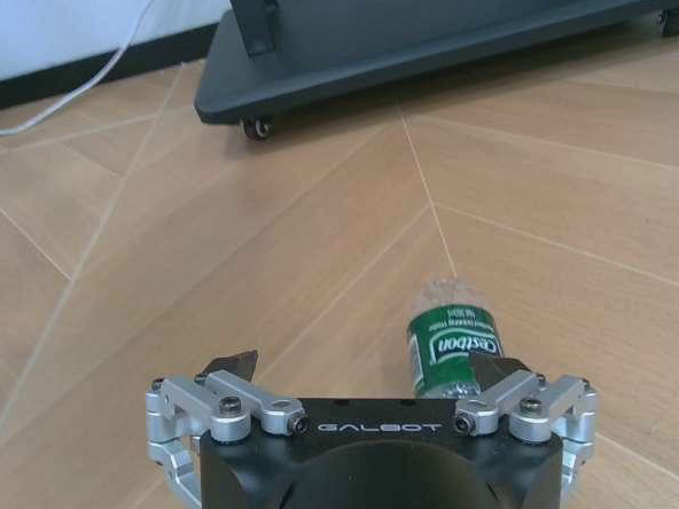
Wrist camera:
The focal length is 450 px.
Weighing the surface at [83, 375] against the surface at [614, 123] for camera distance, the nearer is the surface at [83, 375].
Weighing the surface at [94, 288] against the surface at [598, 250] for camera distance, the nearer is the surface at [598, 250].
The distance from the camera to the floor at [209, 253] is 19 inches.
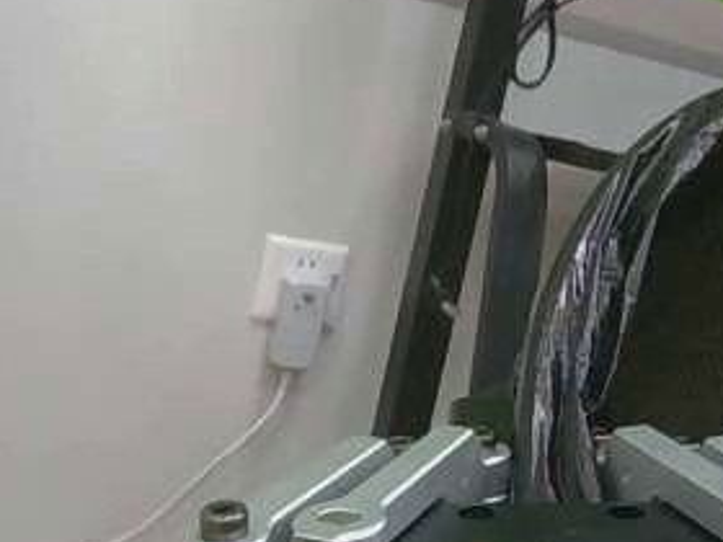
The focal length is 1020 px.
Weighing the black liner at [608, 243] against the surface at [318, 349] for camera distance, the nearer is the black liner at [608, 243].
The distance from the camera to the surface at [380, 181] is 40 inches.
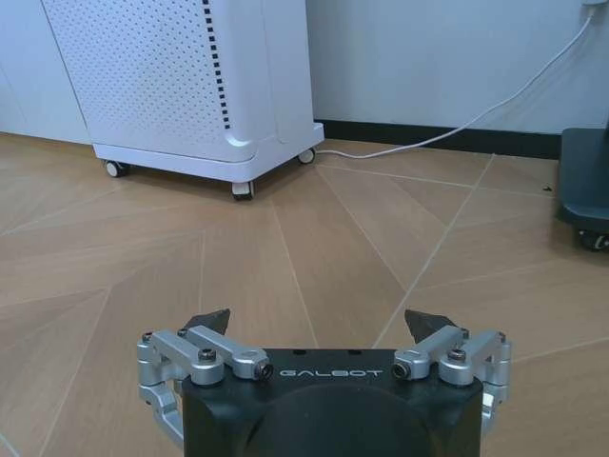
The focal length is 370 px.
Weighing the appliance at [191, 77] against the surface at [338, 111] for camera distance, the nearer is the appliance at [191, 77].
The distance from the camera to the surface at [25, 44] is 41 inches.
